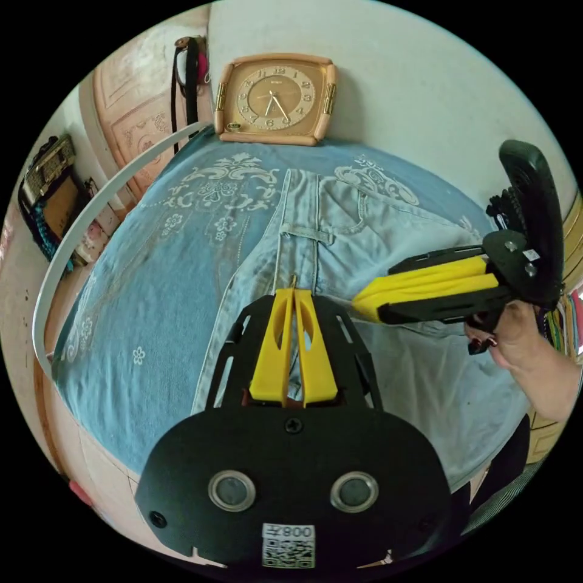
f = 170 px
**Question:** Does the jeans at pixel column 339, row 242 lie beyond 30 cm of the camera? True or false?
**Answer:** False

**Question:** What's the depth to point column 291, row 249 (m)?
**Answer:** I'd estimate 0.227 m.

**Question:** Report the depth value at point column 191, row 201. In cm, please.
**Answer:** About 30.0 cm from the camera.

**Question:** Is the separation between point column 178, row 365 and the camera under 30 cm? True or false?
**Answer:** True

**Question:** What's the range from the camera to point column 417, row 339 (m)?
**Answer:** About 0.189 m from the camera.

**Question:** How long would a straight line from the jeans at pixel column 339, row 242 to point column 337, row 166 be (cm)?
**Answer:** Looks like 34.0 cm.

